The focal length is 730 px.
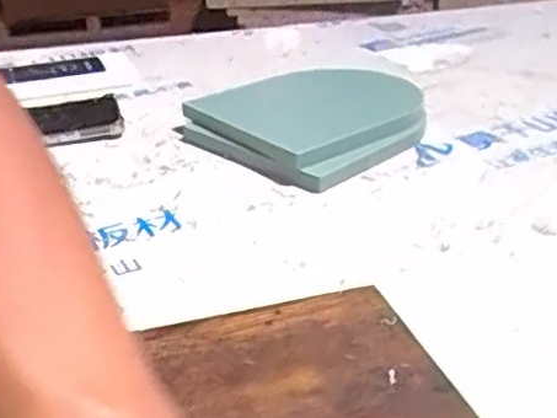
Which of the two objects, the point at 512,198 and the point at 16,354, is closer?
the point at 16,354

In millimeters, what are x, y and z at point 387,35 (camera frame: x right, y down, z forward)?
(118, -188, 802)

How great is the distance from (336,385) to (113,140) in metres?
0.331

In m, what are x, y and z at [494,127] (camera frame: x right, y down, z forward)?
(0.166, -0.063, 0.573)

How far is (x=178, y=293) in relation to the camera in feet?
1.338

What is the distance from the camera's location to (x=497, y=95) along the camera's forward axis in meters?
0.623

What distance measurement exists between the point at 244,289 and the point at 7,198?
0.196m

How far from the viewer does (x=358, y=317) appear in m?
0.371

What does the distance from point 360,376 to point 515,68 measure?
43.4 centimetres

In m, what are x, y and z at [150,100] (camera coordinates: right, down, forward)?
(-0.117, -0.099, 0.666)

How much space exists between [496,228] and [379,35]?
407mm

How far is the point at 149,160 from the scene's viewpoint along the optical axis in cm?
54.8

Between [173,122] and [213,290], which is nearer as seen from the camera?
[213,290]

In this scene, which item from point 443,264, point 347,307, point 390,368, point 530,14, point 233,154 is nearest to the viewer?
point 390,368

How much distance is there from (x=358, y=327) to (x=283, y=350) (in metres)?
0.040

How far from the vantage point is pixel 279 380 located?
1.089ft

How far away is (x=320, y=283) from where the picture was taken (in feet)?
1.328

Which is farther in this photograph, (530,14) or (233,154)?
(530,14)

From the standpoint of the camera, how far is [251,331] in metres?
0.364

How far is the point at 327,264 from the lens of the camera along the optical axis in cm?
41.9

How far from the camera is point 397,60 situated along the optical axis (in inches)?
28.74

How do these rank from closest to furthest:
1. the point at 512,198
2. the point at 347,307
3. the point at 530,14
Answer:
the point at 347,307
the point at 512,198
the point at 530,14

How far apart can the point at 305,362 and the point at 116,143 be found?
308 mm
